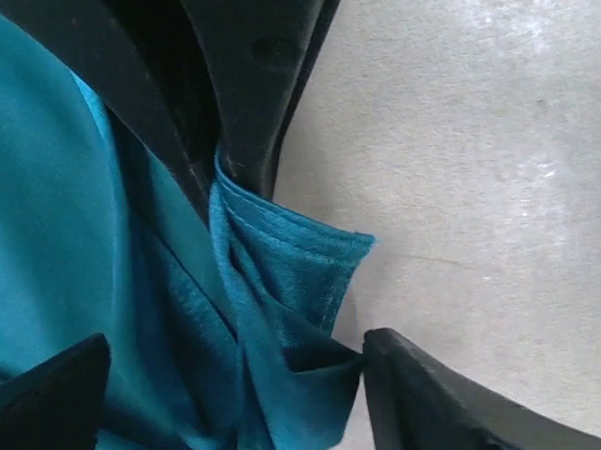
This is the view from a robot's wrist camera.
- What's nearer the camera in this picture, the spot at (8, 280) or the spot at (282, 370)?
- The spot at (282, 370)
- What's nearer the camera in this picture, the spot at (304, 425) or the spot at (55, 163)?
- The spot at (304, 425)
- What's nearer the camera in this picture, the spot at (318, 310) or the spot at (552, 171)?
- The spot at (318, 310)
